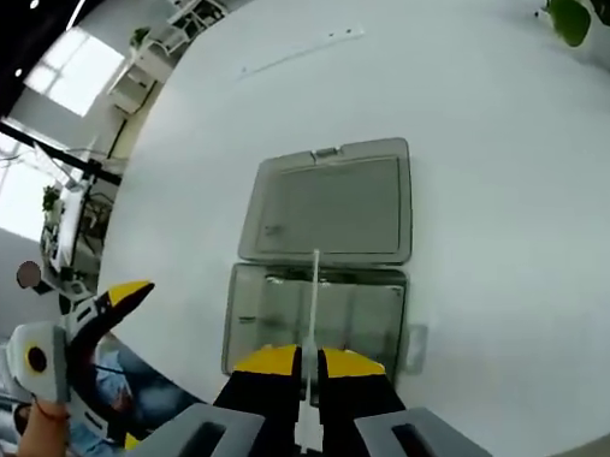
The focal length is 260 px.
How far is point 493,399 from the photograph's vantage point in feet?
0.427

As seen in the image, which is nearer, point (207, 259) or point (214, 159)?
point (207, 259)

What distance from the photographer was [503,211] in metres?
0.174

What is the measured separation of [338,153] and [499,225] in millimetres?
166

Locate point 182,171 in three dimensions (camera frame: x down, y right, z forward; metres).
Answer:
(-0.108, -0.231, 0.432)

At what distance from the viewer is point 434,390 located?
0.526 ft

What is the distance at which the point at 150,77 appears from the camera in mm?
3328

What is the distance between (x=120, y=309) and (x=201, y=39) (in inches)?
42.03

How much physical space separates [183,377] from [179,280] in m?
0.147

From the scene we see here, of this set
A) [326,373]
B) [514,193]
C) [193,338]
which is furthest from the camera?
[193,338]

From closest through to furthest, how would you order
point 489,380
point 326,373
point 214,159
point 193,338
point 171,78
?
point 326,373, point 489,380, point 193,338, point 214,159, point 171,78

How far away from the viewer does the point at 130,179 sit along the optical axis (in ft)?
1.932

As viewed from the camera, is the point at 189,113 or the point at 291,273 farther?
the point at 189,113

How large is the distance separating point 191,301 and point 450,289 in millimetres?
316

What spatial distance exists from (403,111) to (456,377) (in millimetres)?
271

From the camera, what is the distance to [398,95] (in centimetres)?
25.8

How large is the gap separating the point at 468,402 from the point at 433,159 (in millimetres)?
227

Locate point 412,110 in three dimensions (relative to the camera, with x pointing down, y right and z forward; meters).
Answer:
(-0.133, 0.119, 0.245)

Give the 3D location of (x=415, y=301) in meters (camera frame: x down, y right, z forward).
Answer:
(0.061, 0.093, 0.194)

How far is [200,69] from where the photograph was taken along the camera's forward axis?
1.965 ft

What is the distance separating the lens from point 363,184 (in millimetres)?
223

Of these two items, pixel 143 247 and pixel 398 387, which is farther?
pixel 143 247

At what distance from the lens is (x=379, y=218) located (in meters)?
0.205
